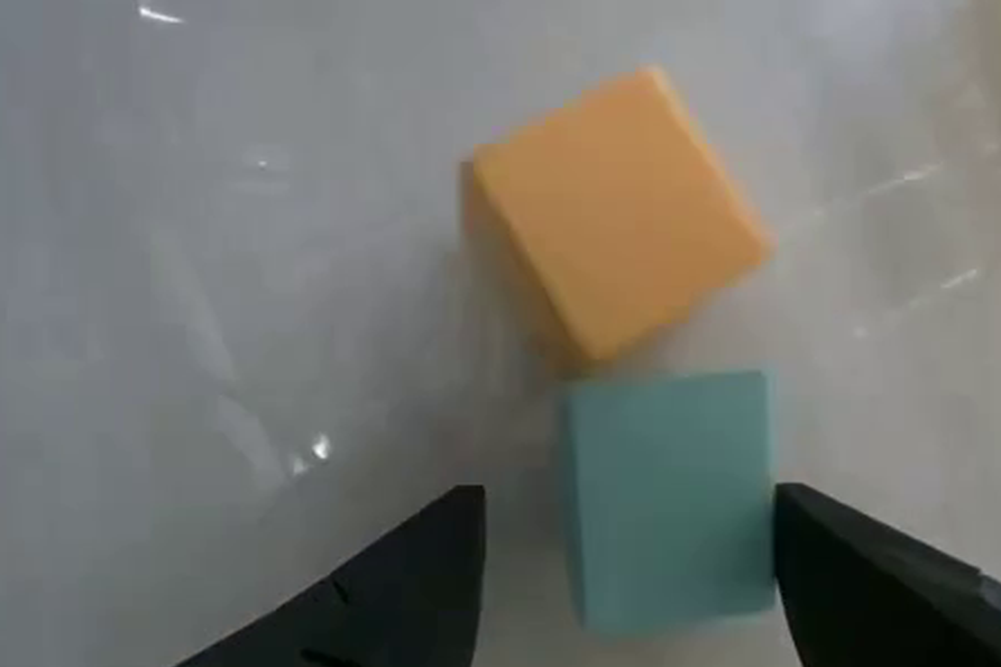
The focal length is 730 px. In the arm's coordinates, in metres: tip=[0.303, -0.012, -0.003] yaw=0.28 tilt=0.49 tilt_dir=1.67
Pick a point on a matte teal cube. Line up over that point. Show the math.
Matte teal cube: at (665, 495)
Where the gripper would land: (647, 522)
Error right in the picture ≈ 0.000 m
Error up in the picture ≈ 0.004 m
Picture right, in the arm's axes = (cos(yaw), sin(yaw)) = (cos(0.28), sin(0.28)) = (0.961, 0.276)
Picture up, in the arm's axes = (-sin(yaw), cos(yaw)) = (-0.276, 0.961)
Move = error right · picture right + error up · picture up = 0.000 · (0.961, 0.276) + 0.004 · (-0.276, 0.961) = (-0.001, 0.004) m
New position = tip + move = (0.303, -0.012) + (-0.001, 0.004) = (0.302, -0.008) m
Length of the move = √((-0.001)² + 0.004²) = 0.004 m
Lined up to begin with (within 0.02 m)? 0.004 < 0.02, so yes
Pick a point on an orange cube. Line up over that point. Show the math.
Orange cube: at (616, 212)
Where the gripper would land: (647, 522)
Error right in the picture ≈ -0.009 m
Error up in the picture ≈ 0.036 m
Picture right, in the arm's axes = (cos(yaw), sin(yaw)) = (cos(0.28), sin(0.28)) = (0.961, 0.276)
Picture up, in the arm's axes = (-sin(yaw), cos(yaw)) = (-0.276, 0.961)
Move = error right · picture right + error up · picture up = -0.009 · (0.961, 0.276) + 0.036 · (-0.276, 0.961) = (-0.019, 0.032) m
New position = tip + move = (0.303, -0.012) + (-0.019, 0.032) = (0.284, 0.020) m
Length of the move = √((-0.019)² + 0.032²) = 0.037 m
Lined up to begin with (within 0.02 m)? 0.037 ≥ 0.02, so no
